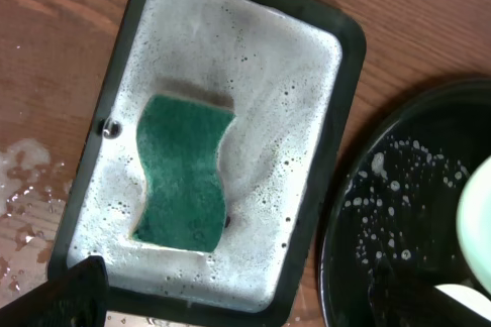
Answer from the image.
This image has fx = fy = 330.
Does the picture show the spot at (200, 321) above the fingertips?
no
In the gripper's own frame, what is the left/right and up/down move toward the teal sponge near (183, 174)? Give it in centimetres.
left: 4.3 centimetres; down: 4.9 centimetres
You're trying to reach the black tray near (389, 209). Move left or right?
right
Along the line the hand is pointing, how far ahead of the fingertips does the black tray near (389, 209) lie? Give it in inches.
7.8 inches
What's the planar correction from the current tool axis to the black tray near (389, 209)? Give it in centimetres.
right: 14.8 centimetres; down: 11.4 centimetres
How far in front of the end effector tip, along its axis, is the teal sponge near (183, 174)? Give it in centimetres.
15.0 centimetres
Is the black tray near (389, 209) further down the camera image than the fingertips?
no
